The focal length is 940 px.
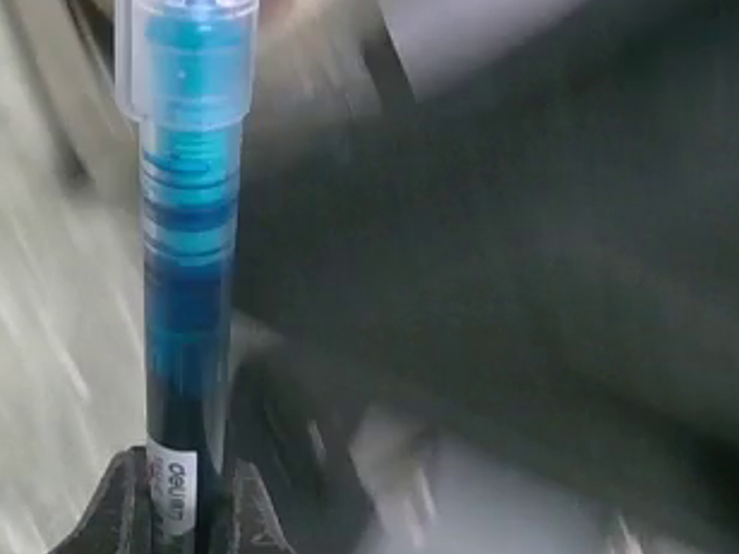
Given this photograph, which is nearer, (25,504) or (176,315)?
(176,315)

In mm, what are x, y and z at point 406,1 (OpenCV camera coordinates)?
(27, -222, 795)

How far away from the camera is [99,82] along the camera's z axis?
454mm

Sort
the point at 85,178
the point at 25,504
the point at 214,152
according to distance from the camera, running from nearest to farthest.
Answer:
the point at 214,152, the point at 25,504, the point at 85,178

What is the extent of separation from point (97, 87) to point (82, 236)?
7.2 centimetres

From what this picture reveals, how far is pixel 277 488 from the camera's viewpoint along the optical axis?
1.696 ft

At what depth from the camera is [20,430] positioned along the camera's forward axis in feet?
1.273

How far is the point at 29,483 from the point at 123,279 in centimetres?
12.8

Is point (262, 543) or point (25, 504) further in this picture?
point (25, 504)

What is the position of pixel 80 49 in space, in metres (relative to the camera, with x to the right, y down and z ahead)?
(-0.139, -0.110, 0.448)

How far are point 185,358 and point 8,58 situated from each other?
1.345 feet

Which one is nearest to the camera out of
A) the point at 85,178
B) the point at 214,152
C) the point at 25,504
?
the point at 214,152

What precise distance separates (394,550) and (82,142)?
317mm

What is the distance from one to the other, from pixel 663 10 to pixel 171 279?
7.5cm

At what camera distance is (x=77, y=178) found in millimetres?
465

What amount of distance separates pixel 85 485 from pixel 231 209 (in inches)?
13.69

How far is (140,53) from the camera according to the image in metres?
0.082

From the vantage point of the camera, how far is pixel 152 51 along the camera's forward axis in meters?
0.081

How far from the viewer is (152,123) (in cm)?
8.6

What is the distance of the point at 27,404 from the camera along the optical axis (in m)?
0.396

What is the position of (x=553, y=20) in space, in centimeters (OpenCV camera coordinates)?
(2.3, -3.2, 12.6)

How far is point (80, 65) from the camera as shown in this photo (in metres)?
0.449

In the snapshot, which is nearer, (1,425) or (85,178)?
(1,425)
